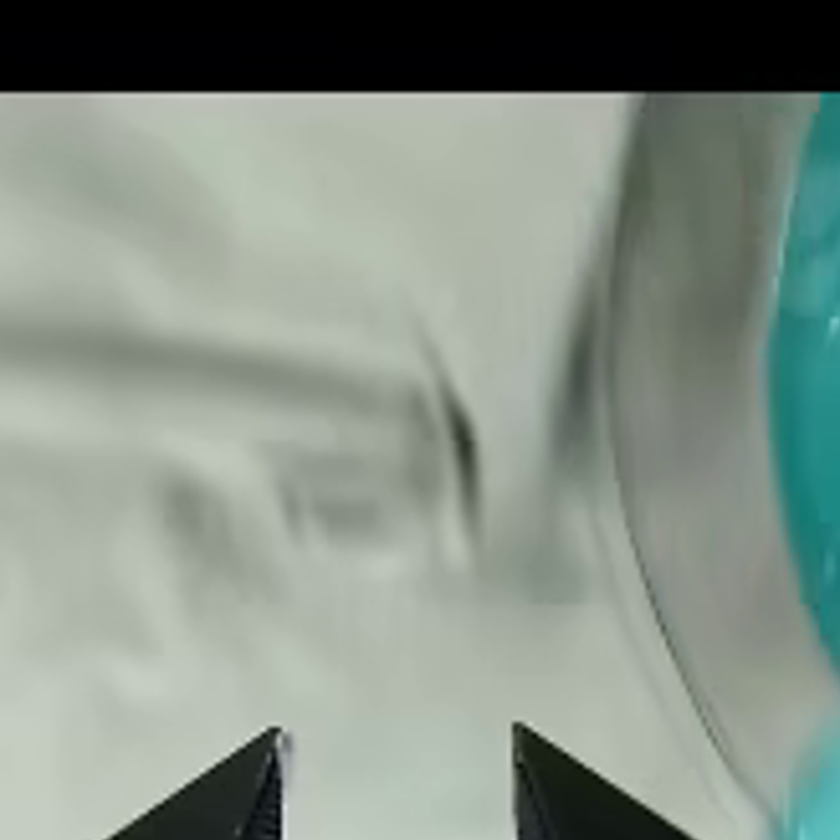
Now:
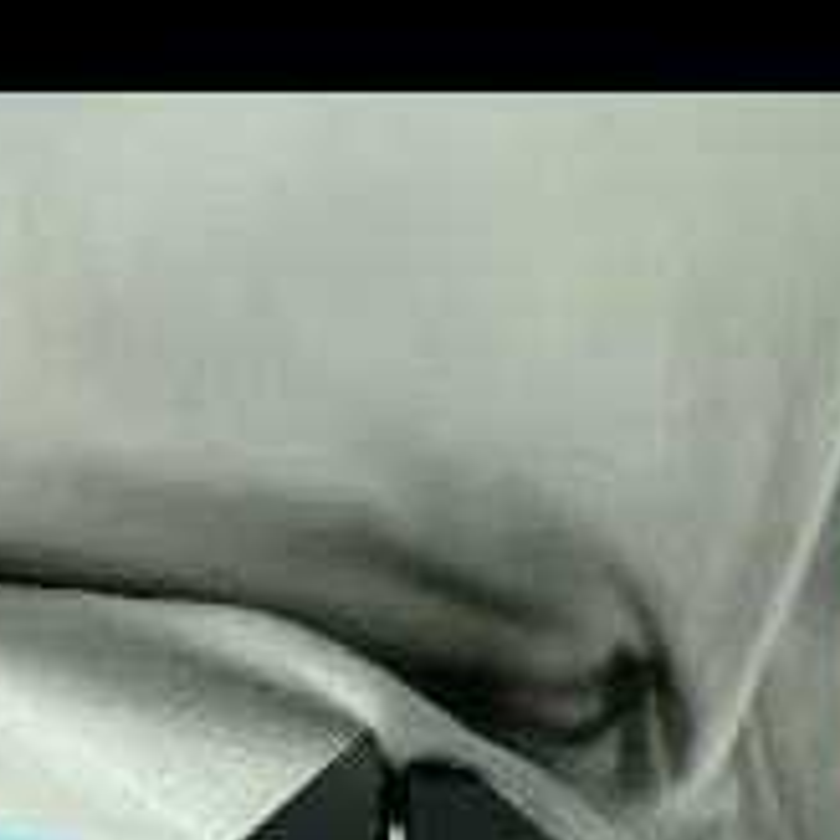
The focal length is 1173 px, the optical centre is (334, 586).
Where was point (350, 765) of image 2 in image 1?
on the gripper
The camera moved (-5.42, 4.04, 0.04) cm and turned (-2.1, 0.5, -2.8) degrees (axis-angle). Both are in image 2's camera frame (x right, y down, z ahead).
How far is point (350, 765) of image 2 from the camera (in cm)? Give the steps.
In image 1: it moves with the camera, so can't triangulate
Depth ≈ 15.2 cm
